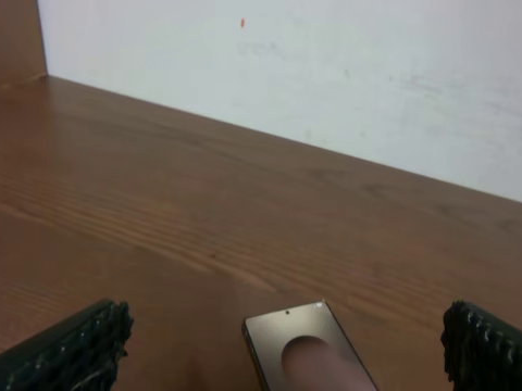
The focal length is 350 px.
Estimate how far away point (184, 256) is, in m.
0.332
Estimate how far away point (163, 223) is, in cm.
36.6
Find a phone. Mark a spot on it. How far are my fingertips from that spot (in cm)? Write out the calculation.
Where the fingertips would meet: pixel (284, 320), depth: about 9.5 cm
Phone: pixel (305, 357), depth: about 25.9 cm
Forward = object depth - fingertip depth = 25.9 - 9.5 = 16.4 cm
Right of the fingertips: about 1.3 cm
Down from the fingertips: about 8.5 cm
Straight-line distance = sqrt(forward^2 + right^2 + down^2) = sqrt(16.4^2 + 1.3^2 + 8.5^2) = 18.5 cm
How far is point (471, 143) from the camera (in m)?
0.571
